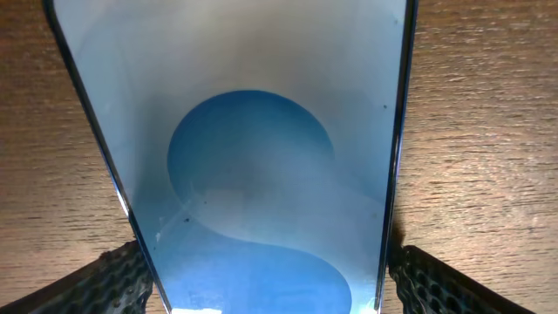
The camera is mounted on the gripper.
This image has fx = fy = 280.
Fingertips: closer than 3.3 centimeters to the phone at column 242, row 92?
no

